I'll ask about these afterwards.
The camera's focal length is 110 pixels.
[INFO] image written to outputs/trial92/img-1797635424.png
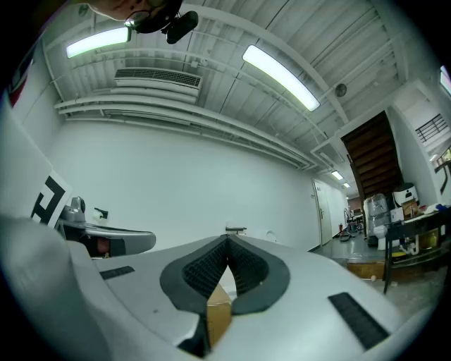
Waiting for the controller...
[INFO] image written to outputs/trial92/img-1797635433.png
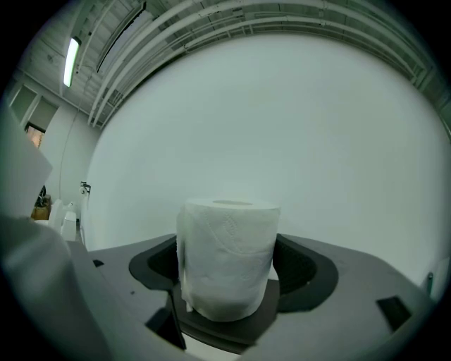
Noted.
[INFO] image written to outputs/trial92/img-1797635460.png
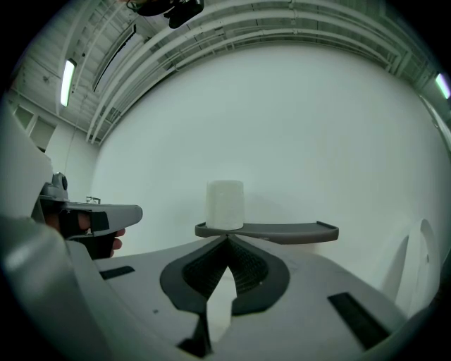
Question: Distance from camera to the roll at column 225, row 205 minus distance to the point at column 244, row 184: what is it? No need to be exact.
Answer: -0.1 metres.

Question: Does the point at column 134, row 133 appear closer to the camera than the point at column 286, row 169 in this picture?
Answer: No.

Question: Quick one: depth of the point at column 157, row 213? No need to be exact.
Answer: 0.4 metres.

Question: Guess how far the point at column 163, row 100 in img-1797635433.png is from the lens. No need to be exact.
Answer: 0.3 metres.

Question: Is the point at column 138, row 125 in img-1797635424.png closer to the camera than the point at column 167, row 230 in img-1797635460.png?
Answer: No.

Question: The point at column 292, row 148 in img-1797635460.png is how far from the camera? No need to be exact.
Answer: 0.3 metres.

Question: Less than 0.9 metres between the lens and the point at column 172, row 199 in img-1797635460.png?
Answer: Yes.

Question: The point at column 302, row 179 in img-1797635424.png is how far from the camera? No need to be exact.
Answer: 2.9 metres.

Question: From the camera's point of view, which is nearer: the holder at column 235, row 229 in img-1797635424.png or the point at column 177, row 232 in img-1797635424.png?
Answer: The point at column 177, row 232 in img-1797635424.png.

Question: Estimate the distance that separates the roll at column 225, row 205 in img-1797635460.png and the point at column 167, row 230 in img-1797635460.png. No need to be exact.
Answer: 0.3 metres.

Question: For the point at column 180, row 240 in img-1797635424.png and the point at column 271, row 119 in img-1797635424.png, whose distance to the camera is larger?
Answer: The point at column 271, row 119 in img-1797635424.png.

